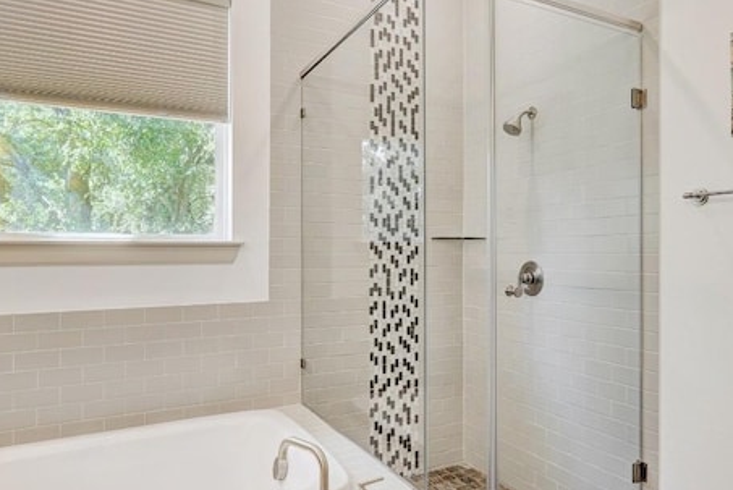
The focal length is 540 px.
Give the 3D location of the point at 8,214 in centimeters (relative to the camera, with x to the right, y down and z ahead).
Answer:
(-138, -12, 228)

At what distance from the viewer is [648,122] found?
2045mm

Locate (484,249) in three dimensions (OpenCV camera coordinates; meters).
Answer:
(0.43, 0.02, 1.94)

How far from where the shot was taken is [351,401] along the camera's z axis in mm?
2353

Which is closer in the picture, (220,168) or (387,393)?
(387,393)

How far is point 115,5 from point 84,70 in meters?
0.31

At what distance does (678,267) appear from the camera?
6.23 ft

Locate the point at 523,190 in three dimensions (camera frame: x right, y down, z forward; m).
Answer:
(0.59, -0.21, 1.99)

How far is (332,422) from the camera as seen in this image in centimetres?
247

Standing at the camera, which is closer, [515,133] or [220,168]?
[515,133]

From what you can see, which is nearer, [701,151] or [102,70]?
[701,151]

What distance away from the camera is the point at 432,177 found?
189 centimetres

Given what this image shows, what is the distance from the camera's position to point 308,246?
2698 millimetres

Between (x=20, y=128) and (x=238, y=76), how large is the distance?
884 mm

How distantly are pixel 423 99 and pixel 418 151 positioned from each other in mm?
183

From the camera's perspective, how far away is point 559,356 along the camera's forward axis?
2.08m

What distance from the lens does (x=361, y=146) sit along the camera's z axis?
2308 millimetres

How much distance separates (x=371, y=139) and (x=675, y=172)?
46.6 inches

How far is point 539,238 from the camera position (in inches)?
79.7

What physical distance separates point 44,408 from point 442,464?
62.3 inches

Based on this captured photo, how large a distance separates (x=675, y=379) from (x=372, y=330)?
1.18 meters
